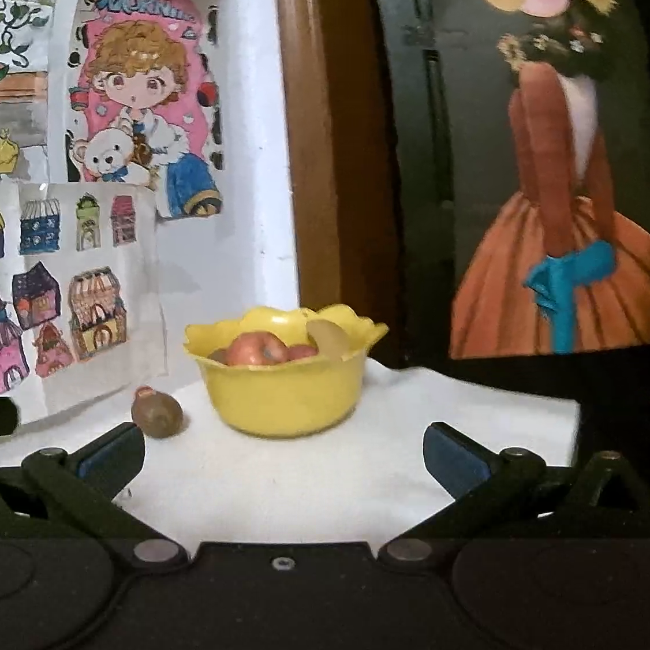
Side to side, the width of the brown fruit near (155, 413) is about 6 cm.
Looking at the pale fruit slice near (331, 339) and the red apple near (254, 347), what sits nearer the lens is the red apple.
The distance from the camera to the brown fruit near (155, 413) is 44 cm.
